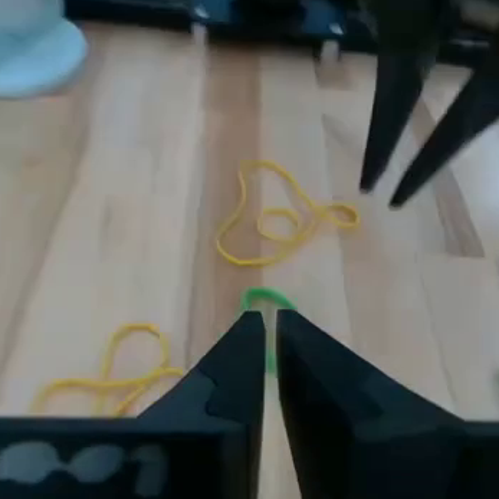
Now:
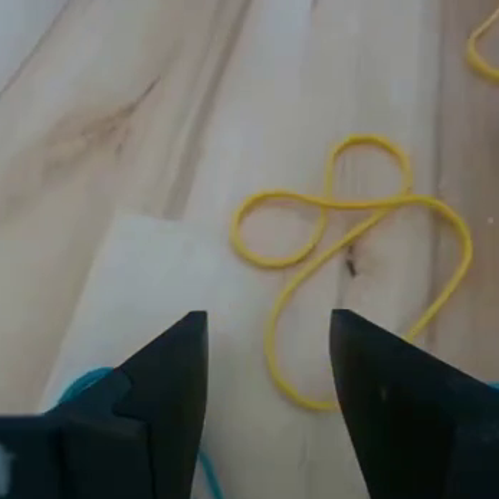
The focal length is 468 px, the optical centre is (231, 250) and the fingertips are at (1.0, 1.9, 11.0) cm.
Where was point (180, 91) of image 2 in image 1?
out of view
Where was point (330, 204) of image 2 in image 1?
[106, 385]
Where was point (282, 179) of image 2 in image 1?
[72, 368]
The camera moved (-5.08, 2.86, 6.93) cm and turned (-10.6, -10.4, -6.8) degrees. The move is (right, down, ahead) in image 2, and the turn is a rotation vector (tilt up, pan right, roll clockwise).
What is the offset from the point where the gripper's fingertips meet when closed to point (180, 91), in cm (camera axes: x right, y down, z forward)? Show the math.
In image 1: out of view, so can't triangulate
Depth ≈ 16.6 cm
Right of the camera = (x - centre x) * depth / focal length = (180 - 231) * 16.6 / 468 = -1.8 cm
Down from the camera = (y - centre y) * depth / focal length = (91 - 250) * 16.6 / 468 = -5.6 cm
Offset = (right, down, depth) - fingertips = (-1.8, -5.6, 16.6) - (1.0, 1.9, 11.0) = (-2.8, -7.5, 5.6) cm
Is that point where the fingertips would close? no
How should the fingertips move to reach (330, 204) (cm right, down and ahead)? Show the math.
In image 1: (106, 385)
Lens distortion: small
Without the rotation = (106, 385) rotated by (10.6, 10.4, 6.8) degrees = (187, 282)
Parallax in x = 187 - 330 = -143 px
Pixels from centre = 187 - 231 = -44 px
Depth = (focal length * move right - pixels from centre * move ahead) / parallax = (468 * (-5.08) - (-44) * 6.93) / (-143) = (-2377.44 - (-304.92)) / (-143) = -2072.52 / (-143) = 14.5 cm
Right of the camera = (x - centre x) * depth / focal length = (330 - 231) * 14.5 / 468 = 3.1 cm
Down from the camera = (y - centre y) * depth / focal length = (204 - 250) * 14.5 / 468 = -1.4 cm
Offset = (right, down, depth) - fingertips = (3.1, -1.4, 14.5) - (1.0, 1.9, 11.0) = (2.1, -3.3, 3.5) cm
Is that point where the fingertips would close? no
